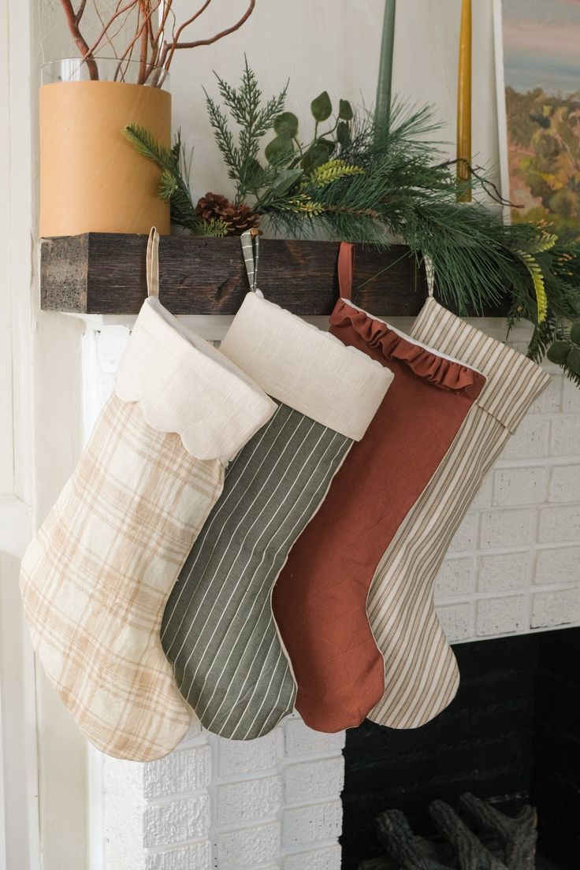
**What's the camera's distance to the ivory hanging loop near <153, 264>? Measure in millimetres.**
1344 mm

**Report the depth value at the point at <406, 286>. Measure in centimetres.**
148.4 cm

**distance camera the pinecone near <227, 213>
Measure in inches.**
56.0 in

